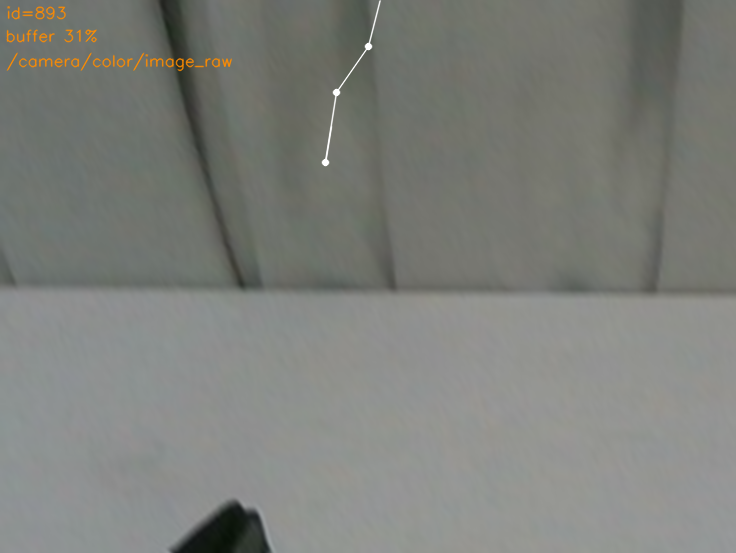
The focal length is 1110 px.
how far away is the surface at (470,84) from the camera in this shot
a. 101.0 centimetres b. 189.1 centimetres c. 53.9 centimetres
c

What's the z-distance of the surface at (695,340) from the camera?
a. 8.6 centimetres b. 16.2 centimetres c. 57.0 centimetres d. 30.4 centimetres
c

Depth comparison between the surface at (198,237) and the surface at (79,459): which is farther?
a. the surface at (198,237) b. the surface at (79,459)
a

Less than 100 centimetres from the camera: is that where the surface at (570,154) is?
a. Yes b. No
a

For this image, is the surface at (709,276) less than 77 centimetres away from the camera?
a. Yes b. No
a

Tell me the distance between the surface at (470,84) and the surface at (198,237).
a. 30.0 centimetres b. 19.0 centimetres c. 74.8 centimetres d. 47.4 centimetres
b

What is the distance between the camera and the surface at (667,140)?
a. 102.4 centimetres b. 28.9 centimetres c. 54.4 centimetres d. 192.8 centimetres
c

